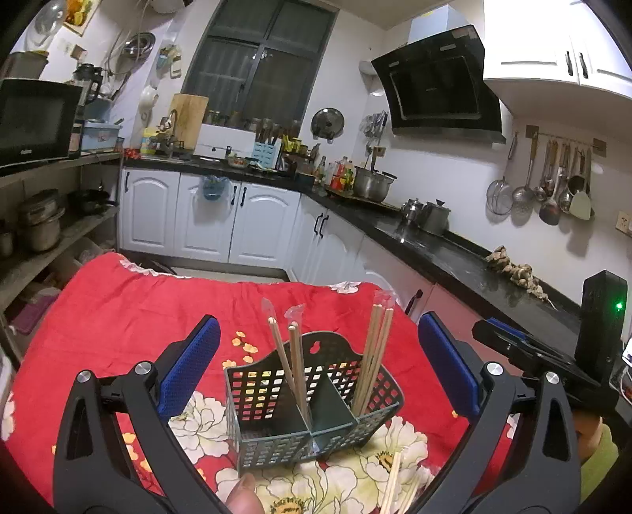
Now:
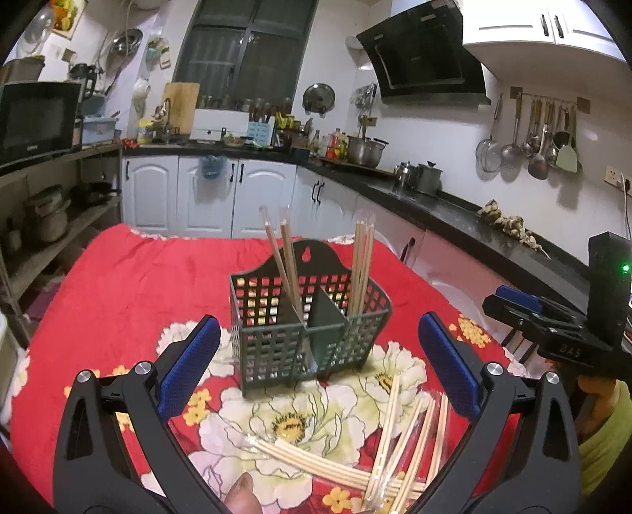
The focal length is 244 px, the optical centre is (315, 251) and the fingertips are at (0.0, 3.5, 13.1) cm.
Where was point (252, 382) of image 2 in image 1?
[250, 467]
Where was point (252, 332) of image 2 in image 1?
[253, 441]
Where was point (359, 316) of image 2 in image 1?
[368, 413]
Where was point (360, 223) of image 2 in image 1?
[378, 306]
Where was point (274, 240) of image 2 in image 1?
[279, 333]
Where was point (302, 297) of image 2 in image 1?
[306, 384]
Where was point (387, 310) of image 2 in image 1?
[398, 403]
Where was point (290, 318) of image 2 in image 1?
[292, 413]
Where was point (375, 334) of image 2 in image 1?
[382, 421]
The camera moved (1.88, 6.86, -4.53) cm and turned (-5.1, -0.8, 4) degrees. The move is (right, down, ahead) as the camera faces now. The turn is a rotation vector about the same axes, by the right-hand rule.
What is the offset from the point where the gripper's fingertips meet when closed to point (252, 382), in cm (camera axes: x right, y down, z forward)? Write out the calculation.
Match in image 1: (250, 467)
Lens distortion: too large to triangulate
Depth ≈ 23.9 cm
Right of the camera ≈ -7.1 cm
Down from the camera ≈ 14.6 cm
From the fingertips = (right, down, depth) - fingertips = (-7.1, 14.6, 23.9) - (0.0, 3.5, 13.1) = (-7.1, 11.1, 10.8) cm
Would closing now pinch that exact spot? no
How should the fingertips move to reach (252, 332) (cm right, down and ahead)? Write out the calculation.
Match in image 1: (253, 441)
Lens distortion: too large to triangulate
Depth ≈ 20.3 cm
Right of the camera ≈ -5.6 cm
Down from the camera ≈ 7.1 cm
From the fingertips = (right, down, depth) - fingertips = (-5.6, 7.1, 20.3) - (0.0, 3.5, 13.1) = (-5.6, 3.6, 7.2) cm
Would closing now pinch that exact spot? no
